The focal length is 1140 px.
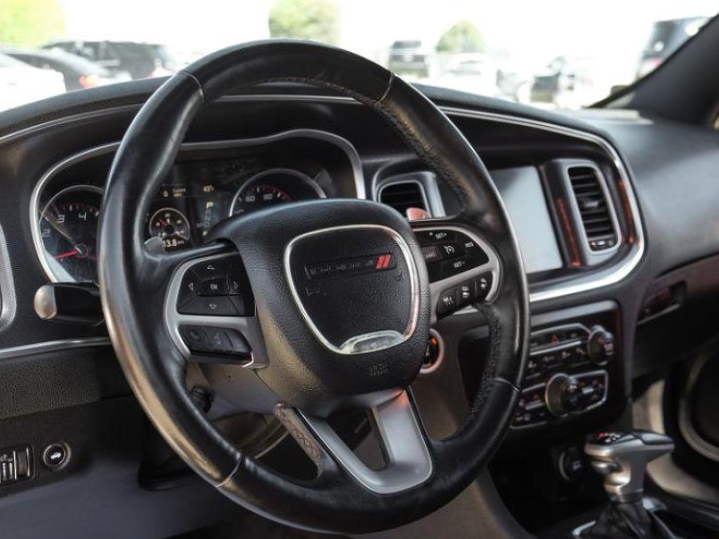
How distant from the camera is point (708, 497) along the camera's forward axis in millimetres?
2820

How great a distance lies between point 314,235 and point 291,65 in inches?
8.8

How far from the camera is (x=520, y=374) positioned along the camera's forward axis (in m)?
1.62

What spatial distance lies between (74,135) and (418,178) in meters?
0.67

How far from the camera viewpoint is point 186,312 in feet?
4.52

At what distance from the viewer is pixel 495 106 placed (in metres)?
2.11

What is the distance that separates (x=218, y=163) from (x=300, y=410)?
0.56m

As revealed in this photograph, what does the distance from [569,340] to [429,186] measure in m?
0.40

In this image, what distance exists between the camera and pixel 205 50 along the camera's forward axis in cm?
141

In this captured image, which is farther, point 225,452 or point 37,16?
point 37,16

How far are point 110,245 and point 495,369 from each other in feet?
1.97

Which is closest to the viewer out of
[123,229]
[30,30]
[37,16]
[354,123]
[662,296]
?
[123,229]

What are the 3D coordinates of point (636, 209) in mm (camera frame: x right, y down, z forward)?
(571, -124, 2372)

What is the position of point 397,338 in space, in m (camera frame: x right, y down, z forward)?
(0.05, 0.09, 1.47)

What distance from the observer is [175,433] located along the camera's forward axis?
49.9 inches

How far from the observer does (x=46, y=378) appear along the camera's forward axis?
5.23 feet

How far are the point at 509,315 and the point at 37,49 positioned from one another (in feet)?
6.22

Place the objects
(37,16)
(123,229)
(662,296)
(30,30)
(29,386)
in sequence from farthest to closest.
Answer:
(37,16) > (30,30) > (662,296) > (29,386) > (123,229)

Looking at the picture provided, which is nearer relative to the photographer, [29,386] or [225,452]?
[225,452]

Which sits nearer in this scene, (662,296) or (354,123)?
(354,123)

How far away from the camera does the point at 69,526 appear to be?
72.5 inches

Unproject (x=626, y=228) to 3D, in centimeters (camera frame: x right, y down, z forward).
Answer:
(55, -9, 236)

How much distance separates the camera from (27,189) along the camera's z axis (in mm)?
1619
